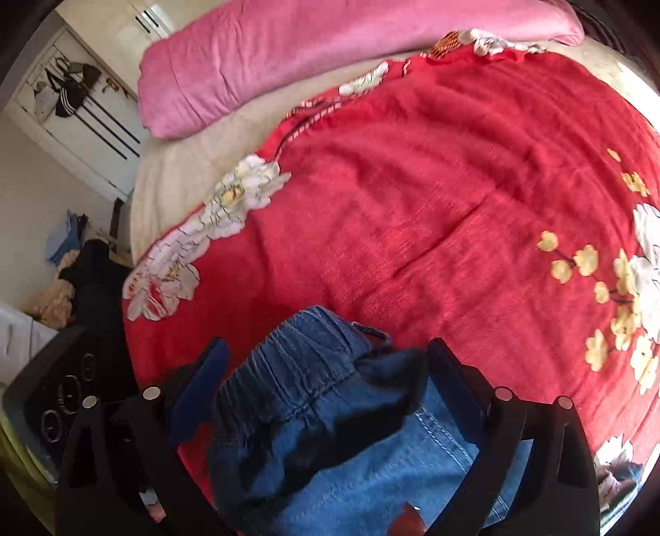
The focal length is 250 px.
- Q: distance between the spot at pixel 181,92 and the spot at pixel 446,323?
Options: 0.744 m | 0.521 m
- 0.521 m
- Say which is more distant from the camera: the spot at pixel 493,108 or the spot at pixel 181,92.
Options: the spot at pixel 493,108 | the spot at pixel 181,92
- the spot at pixel 181,92
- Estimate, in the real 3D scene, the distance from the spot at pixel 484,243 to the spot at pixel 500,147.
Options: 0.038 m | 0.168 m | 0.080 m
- 0.080 m
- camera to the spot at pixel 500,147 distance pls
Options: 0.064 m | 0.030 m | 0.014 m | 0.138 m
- 0.138 m
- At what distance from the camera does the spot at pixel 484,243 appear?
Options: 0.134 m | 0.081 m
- 0.134 m
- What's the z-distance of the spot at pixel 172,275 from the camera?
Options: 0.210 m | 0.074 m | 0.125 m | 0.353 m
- 0.210 m
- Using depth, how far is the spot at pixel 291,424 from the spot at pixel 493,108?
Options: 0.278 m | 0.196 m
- 0.278 m
